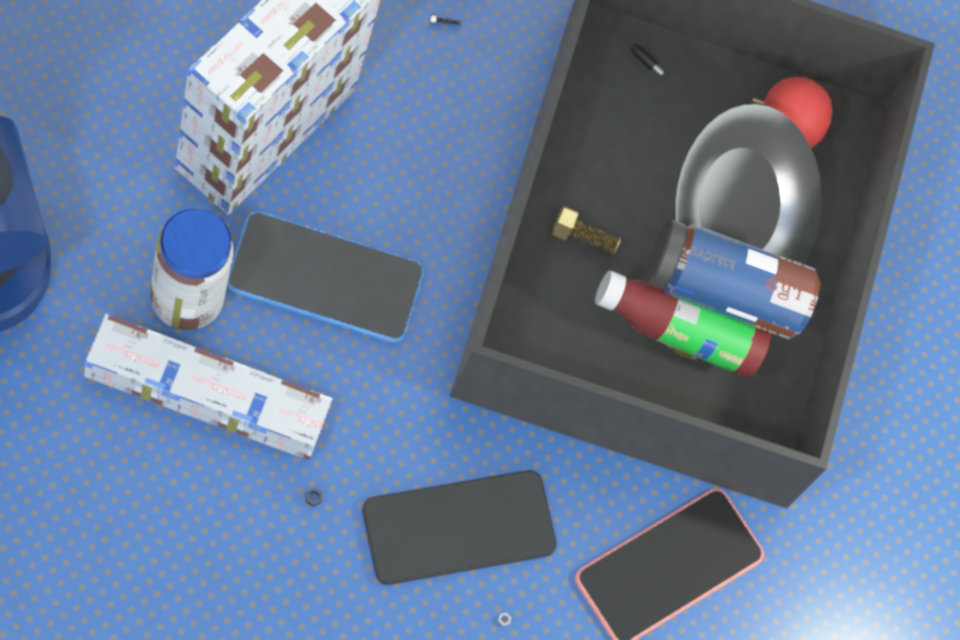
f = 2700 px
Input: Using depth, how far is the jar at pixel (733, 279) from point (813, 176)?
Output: Approximately 0.19m
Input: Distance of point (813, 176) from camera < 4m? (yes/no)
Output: Yes
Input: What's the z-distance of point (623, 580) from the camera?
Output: Approximately 2.22m
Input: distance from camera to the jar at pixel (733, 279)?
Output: Approximately 2.18m
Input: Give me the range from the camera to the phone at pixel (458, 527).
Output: Approximately 2.22m
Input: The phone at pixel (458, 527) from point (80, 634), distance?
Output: Approximately 0.32m
